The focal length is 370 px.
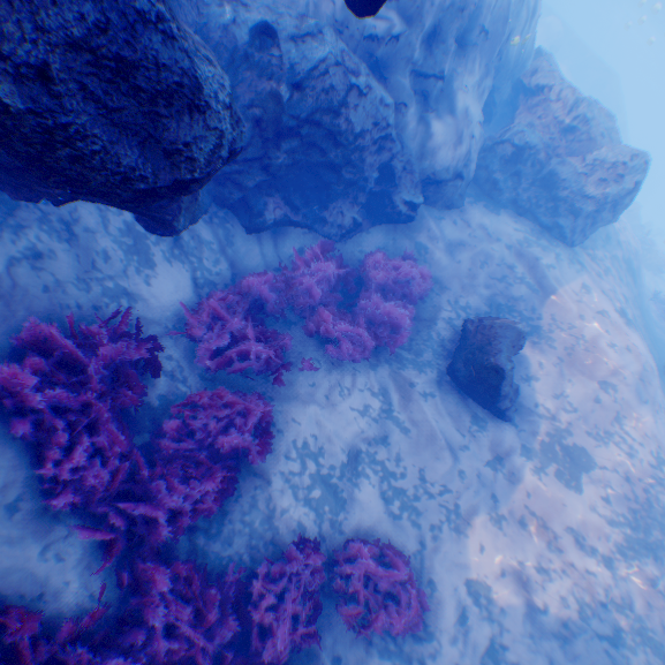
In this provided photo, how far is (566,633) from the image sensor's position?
19.4ft

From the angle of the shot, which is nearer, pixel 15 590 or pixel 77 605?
pixel 15 590

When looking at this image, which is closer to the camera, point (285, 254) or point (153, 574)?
point (153, 574)

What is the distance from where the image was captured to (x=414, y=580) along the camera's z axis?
5.59m

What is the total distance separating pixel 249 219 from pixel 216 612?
6.96 meters

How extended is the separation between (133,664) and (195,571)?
3.25ft

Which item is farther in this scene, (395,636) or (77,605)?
(395,636)

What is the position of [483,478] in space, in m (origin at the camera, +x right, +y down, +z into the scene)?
(2.89, 2.80, 7.05)

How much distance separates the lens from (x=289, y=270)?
7997 mm

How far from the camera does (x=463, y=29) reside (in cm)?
961

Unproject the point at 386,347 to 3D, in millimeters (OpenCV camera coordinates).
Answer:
(1218, 341, 8342)

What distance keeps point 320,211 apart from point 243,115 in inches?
117

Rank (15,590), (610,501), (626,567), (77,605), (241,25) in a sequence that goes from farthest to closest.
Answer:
(610,501) > (626,567) > (241,25) > (77,605) > (15,590)

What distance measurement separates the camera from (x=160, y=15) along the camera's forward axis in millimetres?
2986

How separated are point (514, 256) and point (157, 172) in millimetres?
9637

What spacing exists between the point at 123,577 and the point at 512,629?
585 cm

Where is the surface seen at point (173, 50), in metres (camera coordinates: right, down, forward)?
(-1.32, -2.35, 3.10)

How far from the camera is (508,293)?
9764 millimetres

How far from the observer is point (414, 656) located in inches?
216

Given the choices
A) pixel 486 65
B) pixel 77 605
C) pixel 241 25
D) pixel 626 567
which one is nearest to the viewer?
pixel 77 605

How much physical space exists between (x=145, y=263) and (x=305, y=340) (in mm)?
3285

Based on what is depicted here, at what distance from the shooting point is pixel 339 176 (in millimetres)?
8327

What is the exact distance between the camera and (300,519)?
5854 mm
